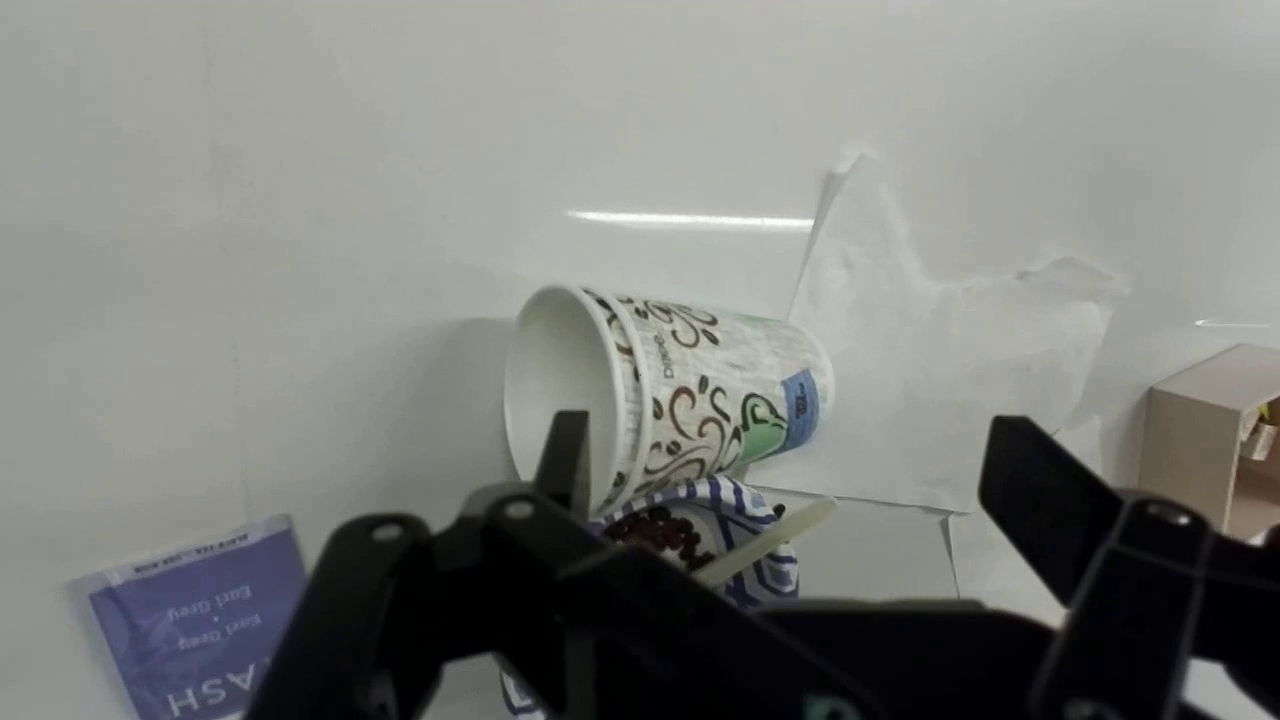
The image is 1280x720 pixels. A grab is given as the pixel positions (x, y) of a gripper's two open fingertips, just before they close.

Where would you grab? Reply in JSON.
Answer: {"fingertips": [[664, 511], [709, 298]]}

